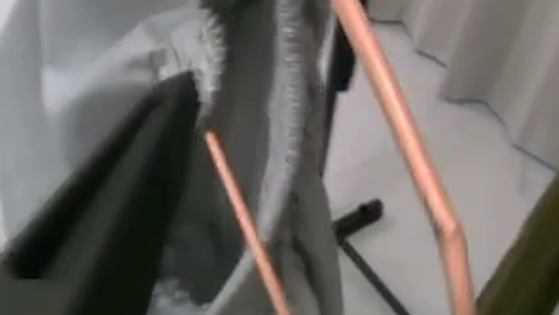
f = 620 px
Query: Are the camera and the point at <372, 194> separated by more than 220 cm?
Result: No
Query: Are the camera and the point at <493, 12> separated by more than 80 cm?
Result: Yes
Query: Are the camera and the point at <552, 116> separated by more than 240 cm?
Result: No
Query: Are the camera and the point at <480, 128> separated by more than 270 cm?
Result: No
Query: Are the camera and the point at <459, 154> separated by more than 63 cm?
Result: Yes
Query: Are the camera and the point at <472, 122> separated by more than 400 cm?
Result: No
